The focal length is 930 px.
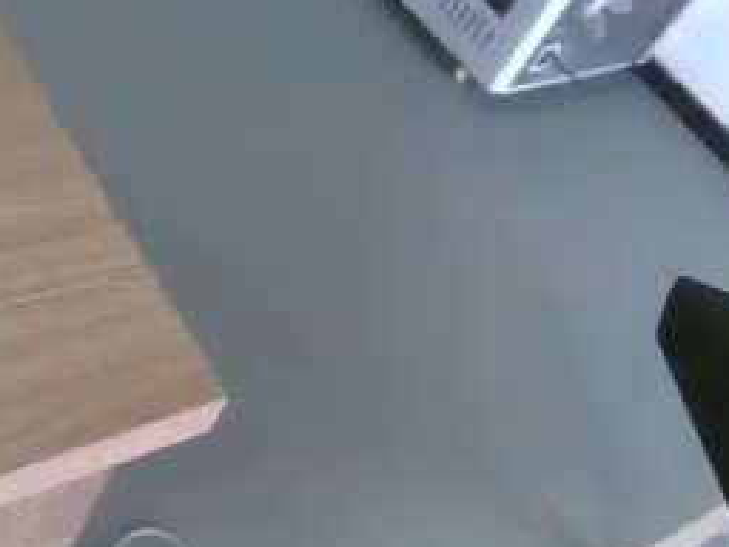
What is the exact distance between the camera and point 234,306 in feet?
4.718

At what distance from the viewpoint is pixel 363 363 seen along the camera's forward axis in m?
1.507

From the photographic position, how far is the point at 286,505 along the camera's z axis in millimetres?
1268

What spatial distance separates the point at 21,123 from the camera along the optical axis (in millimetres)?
456

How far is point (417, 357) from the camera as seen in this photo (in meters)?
1.576

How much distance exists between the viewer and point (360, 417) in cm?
143.4

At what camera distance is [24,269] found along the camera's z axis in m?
0.403

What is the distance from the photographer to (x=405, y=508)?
1373 millimetres

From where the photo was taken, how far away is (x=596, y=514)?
1.571 metres
